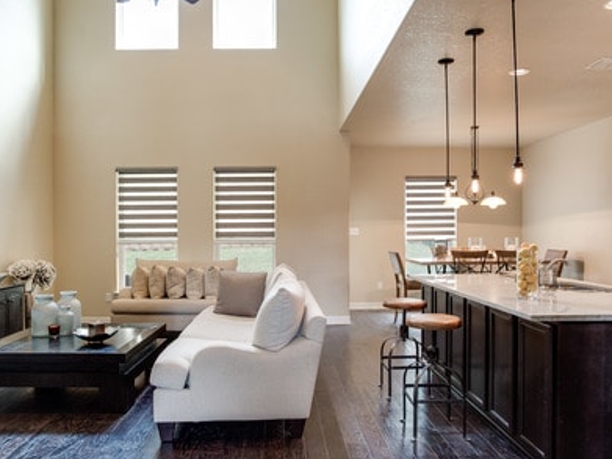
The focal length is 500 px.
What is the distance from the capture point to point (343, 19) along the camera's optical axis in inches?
262

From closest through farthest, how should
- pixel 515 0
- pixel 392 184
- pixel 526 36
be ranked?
pixel 515 0, pixel 526 36, pixel 392 184

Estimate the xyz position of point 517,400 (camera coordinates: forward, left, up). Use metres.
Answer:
(3.03, -1.26, -1.02)

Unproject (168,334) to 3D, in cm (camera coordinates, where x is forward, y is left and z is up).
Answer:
(566, 158, -119)

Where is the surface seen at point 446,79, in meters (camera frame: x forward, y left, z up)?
(4.77, -1.33, 1.43)

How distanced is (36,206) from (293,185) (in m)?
3.55

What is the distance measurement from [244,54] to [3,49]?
3070 mm

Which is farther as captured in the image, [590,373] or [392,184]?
[392,184]

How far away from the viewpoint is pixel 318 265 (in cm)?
725

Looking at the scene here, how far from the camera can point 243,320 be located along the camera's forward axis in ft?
16.2

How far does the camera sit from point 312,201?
723cm

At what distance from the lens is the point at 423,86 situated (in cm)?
505

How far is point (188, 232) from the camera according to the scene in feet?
23.6

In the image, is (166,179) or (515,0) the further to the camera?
(166,179)

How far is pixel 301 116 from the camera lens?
283 inches

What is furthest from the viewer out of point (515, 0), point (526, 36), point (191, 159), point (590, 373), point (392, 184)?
point (392, 184)

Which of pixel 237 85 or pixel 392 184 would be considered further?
pixel 392 184

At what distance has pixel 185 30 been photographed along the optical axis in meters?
7.14

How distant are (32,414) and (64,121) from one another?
473 centimetres

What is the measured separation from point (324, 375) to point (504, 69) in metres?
3.27

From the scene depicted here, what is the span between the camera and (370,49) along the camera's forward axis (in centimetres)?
476

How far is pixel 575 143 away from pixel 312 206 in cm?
399

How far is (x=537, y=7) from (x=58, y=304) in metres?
4.46
